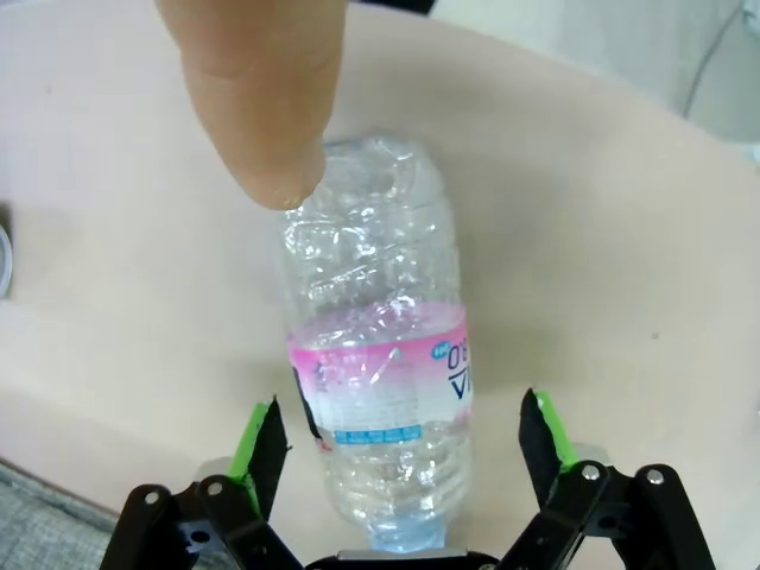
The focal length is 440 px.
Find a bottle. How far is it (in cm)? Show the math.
Position in the image: (377, 355)
Endpoints: (290, 354), (466, 337)
Apparent span = sqrt((466 - 290)**2 + (354 - 337)**2) = 177 px
Physical span ~ 5.1 cm
Distance from the camera = focal length * physical span / apparent span = 440 * 5.1 / 177 = 12.7 cm
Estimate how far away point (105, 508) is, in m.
0.199
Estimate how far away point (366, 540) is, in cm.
19.7
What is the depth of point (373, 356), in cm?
11.6
